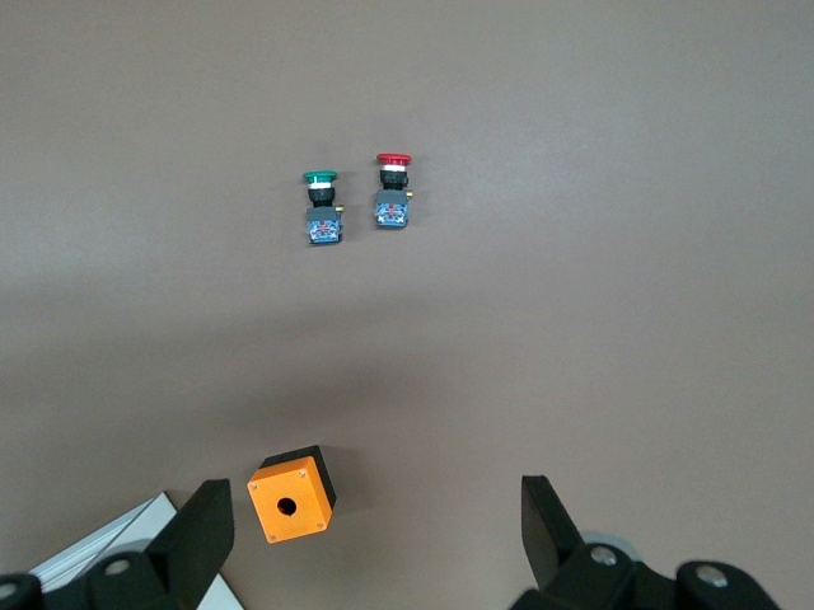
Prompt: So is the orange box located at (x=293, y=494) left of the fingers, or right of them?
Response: Relative to the end effector, the orange box located at (x=293, y=494) falls on the left.

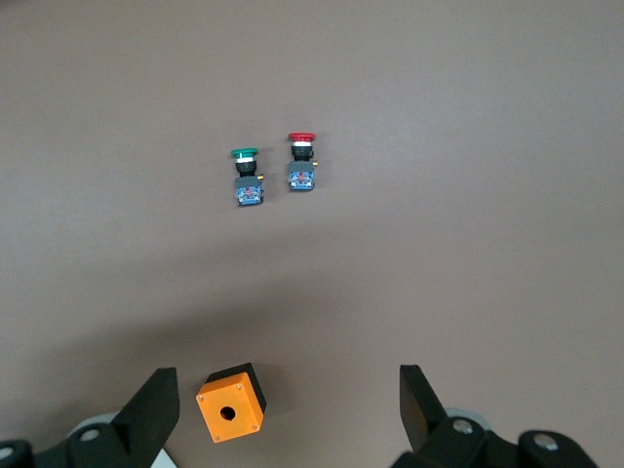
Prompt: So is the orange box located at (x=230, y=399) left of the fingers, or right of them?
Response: Relative to the end effector, the orange box located at (x=230, y=399) falls on the left.

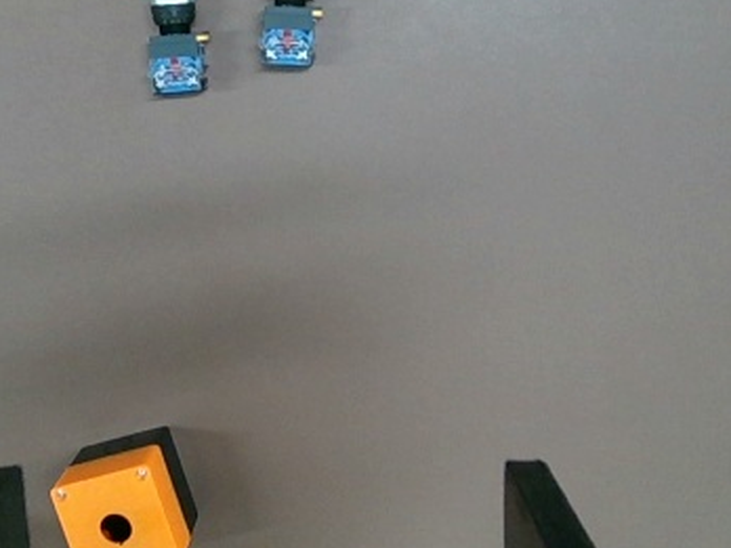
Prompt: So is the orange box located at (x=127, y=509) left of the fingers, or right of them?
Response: Relative to the end effector, the orange box located at (x=127, y=509) falls on the left.

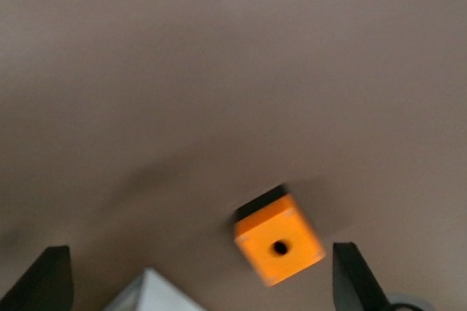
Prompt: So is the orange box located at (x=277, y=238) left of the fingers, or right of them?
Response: Relative to the end effector, the orange box located at (x=277, y=238) falls on the right.

